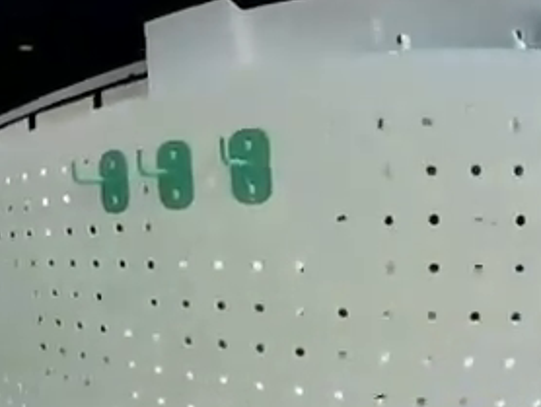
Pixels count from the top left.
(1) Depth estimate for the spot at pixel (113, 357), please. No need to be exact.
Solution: 28 centimeters
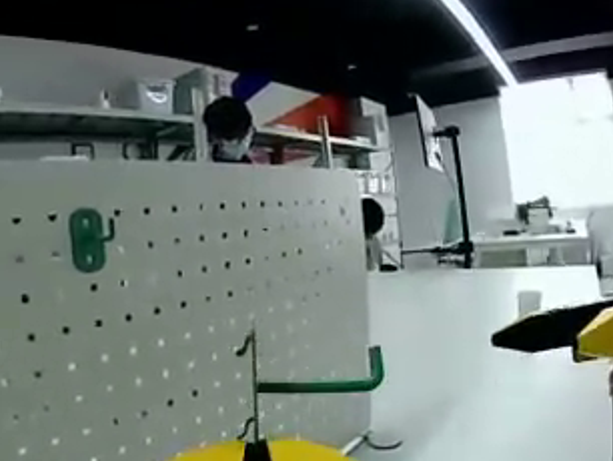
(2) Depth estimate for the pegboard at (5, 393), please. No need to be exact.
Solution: 20 centimeters
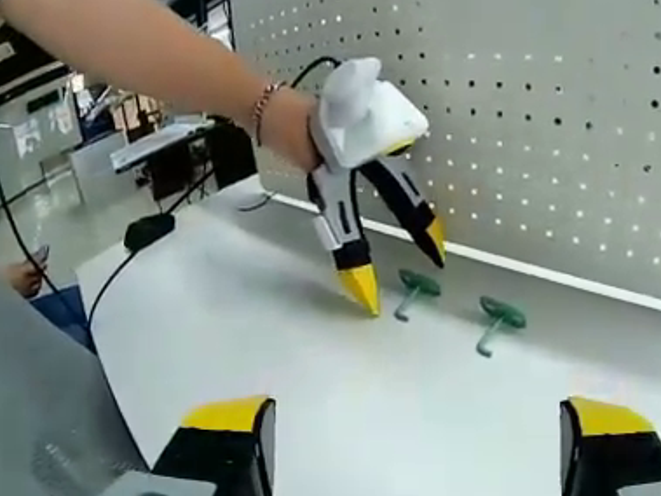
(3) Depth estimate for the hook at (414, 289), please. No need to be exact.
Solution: 34 centimeters
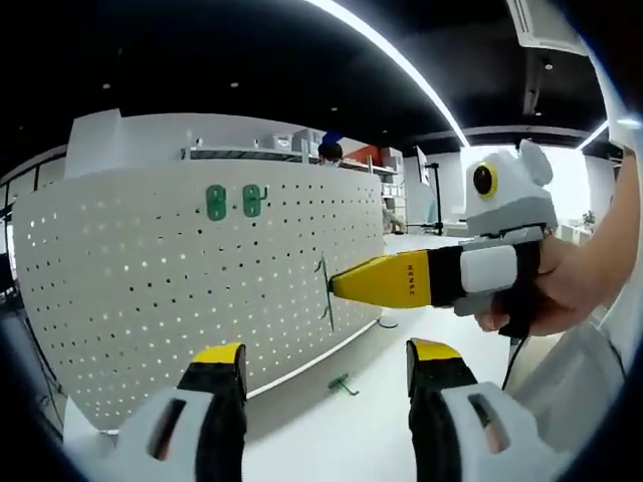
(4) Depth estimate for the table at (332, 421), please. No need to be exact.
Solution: 24 centimeters
